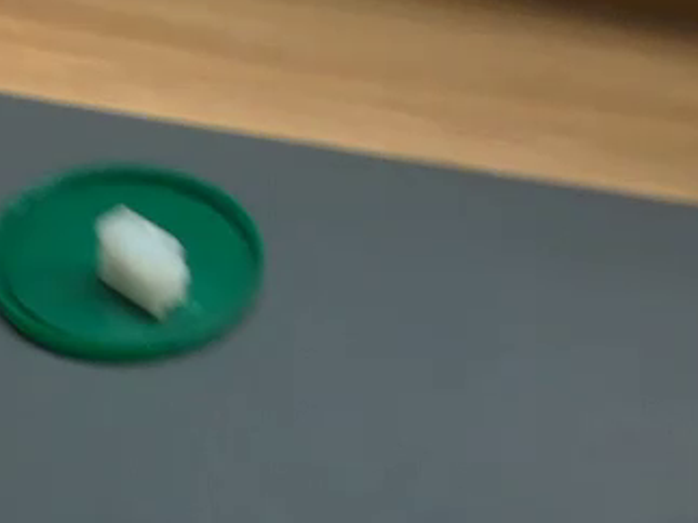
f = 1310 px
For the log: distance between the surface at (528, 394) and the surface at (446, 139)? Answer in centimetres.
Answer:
12.4
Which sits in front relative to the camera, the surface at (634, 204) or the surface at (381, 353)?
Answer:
surface at (381, 353)
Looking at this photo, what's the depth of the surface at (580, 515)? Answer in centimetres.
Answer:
35.8
